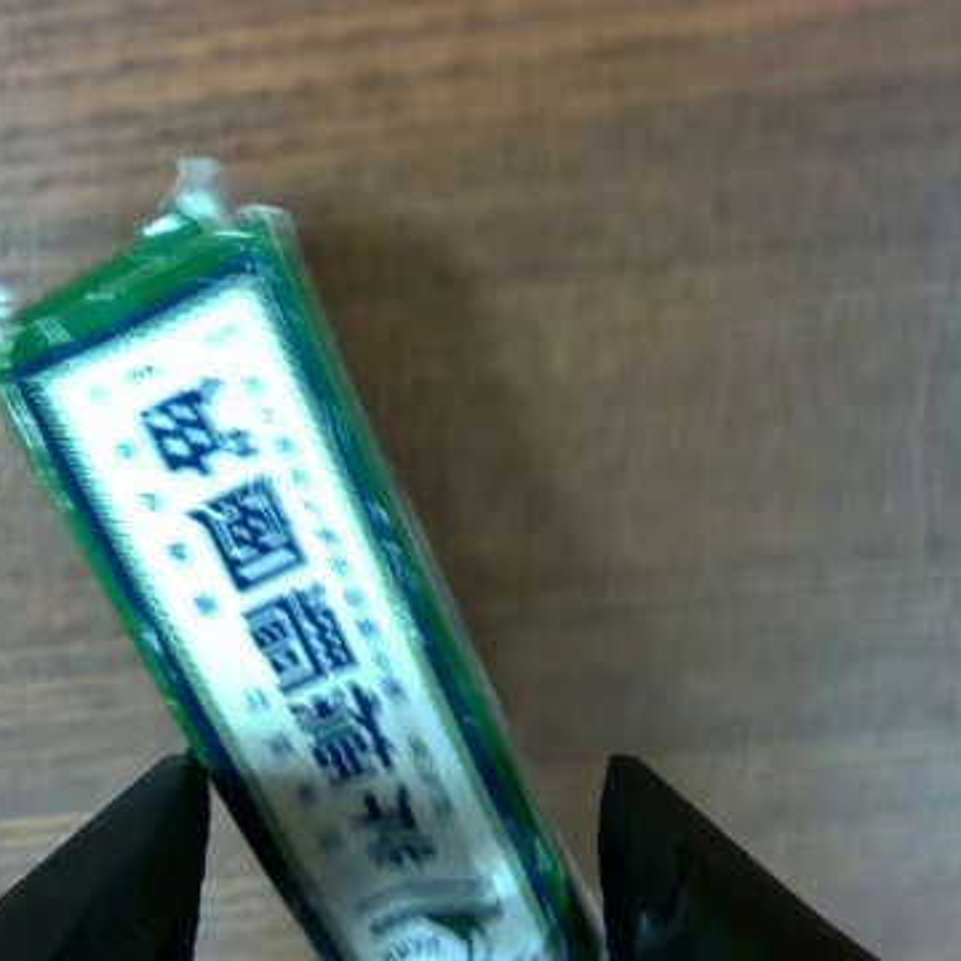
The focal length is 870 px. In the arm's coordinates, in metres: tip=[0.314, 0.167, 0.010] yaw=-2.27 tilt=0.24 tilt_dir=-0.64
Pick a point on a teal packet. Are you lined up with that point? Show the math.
Teal packet: at (172, 375)
Going straight down, the gripper lands at: (400, 796)
Offset right in the image ~ -0.020 m
Offset up in the image ~ 0.046 m
Image right, in the arm's axes = (cos(yaw), sin(yaw)) = (cos(-2.27), sin(-2.27)) = (-0.644, -0.765)
Image up, in the arm's axes = (-sin(yaw), cos(yaw)) = (0.765, -0.644)
Move = offset right * image right + offset up * image up = -0.020 * (-0.644, -0.765) + 0.046 * (0.765, -0.644) = (0.048, -0.014) m
Goal = tip + move = (0.314, 0.167) + (0.048, -0.014) = (0.362, 0.153) m
Length of the move = sqrt(0.048**2 + (-0.014)**2) = 0.050 m
Lined up (within 0.02 m)? 0.050 >= 0.02, so no
